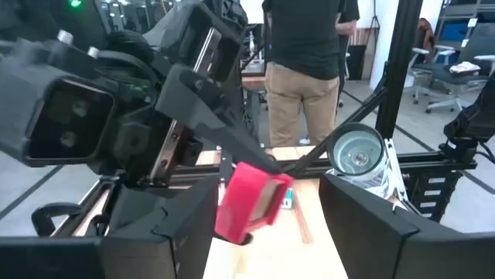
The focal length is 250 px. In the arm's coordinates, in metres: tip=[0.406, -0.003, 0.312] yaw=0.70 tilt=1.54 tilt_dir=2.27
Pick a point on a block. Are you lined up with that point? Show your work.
Block: pixel (251, 201)
Where the gripper would land, going straight down: (272, 185)
Offset right in the image ≈ -0.008 m
Offset up in the image ≈ -0.002 m
Image right, in the arm's axes = (cos(yaw), sin(yaw)) = (cos(0.70), sin(0.70)) = (0.765, 0.644)
Image up, in the arm's axes = (-sin(yaw), cos(yaw)) = (-0.644, 0.765)
Move = offset right × image right + offset up × image up = -0.008 × (0.765, 0.644) + (-0.002) × (-0.644, 0.765) = (-0.005, -0.007) m
Goal = tip + move = (0.406, -0.003) + (-0.005, -0.007) = (0.401, -0.010) m
Distance to move = √((-0.005)² + (-0.007)²) = 0.009 m
Lined up (within 0.02 m)? 0.009 < 0.02, so yes
